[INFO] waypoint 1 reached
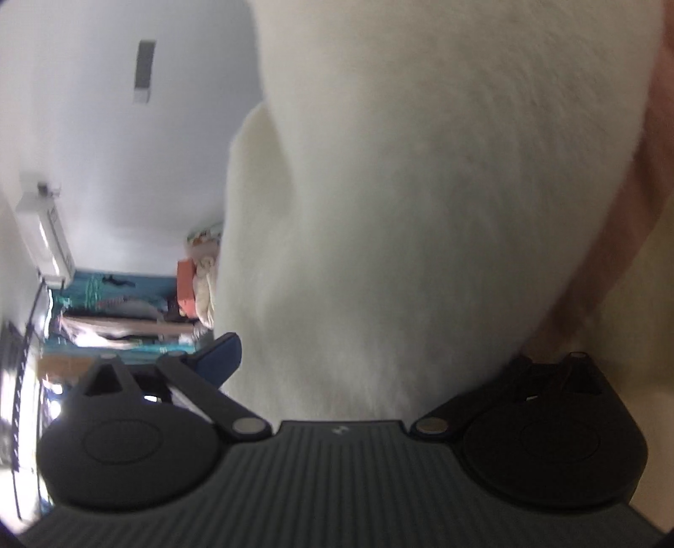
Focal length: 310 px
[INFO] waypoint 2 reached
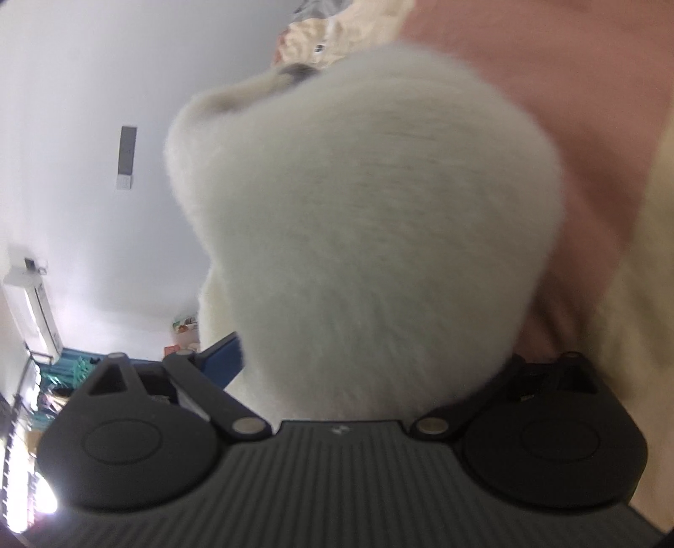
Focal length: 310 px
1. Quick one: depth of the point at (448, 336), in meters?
0.07 meters
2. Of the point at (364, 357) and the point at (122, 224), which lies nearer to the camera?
the point at (364, 357)
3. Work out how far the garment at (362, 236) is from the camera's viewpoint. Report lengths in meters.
0.07 meters
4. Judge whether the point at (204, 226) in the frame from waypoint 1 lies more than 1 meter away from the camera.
yes
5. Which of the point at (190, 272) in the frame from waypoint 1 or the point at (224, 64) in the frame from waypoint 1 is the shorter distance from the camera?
the point at (224, 64) in the frame from waypoint 1
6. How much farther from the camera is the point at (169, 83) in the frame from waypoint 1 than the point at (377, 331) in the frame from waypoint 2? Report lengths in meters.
1.16 meters
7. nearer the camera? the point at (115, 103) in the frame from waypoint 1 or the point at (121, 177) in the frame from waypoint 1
the point at (115, 103) in the frame from waypoint 1
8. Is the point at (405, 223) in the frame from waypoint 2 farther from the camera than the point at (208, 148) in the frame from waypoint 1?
no
